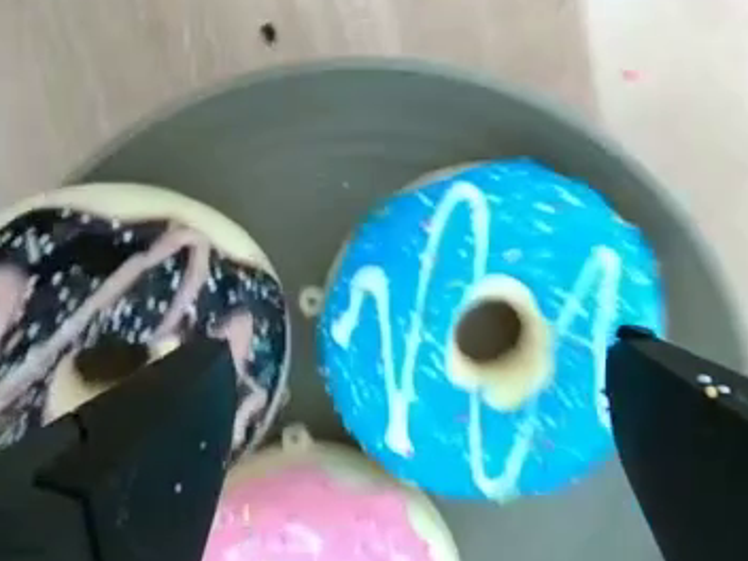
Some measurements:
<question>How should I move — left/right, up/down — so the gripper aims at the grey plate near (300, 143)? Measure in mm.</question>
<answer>Left by 24 millimetres and up by 18 millimetres</answer>
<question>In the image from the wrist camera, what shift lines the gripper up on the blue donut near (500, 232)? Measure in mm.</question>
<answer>Right by 20 millimetres and up by 6 millimetres</answer>
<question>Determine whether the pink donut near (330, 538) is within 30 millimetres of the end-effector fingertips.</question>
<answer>No</answer>
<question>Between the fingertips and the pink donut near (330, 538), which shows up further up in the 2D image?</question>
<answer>The fingertips</answer>
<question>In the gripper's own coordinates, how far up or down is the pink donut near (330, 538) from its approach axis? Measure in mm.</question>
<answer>Down by 62 millimetres</answer>
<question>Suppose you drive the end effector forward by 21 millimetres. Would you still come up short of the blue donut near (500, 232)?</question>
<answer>Yes</answer>
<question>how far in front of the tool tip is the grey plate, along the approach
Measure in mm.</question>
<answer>67 millimetres</answer>
